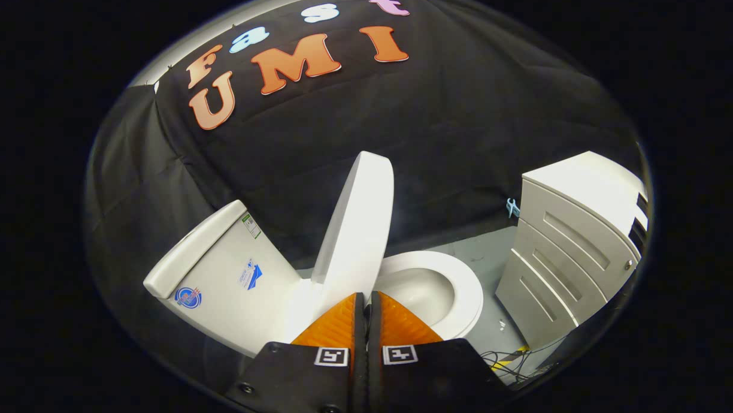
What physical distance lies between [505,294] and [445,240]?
0.570 meters

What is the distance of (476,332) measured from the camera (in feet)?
1.619

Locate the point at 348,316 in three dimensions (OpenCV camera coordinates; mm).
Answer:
(-11, 76, 102)

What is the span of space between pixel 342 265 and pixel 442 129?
95.7 centimetres

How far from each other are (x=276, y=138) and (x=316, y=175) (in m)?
0.304

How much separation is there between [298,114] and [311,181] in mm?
394

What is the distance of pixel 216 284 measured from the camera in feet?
0.878

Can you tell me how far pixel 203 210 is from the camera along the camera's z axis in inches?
32.25

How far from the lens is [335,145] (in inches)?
34.75

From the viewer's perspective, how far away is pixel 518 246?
45.0 centimetres

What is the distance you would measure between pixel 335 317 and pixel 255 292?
376 millimetres

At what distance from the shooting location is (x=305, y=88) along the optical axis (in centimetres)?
72.4

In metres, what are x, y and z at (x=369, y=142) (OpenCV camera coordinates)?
(0.016, -0.348, 0.882)

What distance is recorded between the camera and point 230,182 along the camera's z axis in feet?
3.063

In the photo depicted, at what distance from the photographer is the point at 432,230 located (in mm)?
1134

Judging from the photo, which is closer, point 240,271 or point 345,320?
point 345,320

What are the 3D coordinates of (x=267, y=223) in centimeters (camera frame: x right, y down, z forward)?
(-61.4, 11.7, 110.3)

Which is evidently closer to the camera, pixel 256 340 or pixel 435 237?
pixel 256 340

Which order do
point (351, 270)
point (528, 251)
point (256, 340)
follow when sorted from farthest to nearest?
point (528, 251) > point (256, 340) > point (351, 270)

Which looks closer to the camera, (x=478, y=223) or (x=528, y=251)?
(x=528, y=251)

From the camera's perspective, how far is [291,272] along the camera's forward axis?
20.75 inches

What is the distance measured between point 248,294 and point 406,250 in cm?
95.6

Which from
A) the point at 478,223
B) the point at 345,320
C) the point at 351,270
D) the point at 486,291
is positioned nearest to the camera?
the point at 345,320
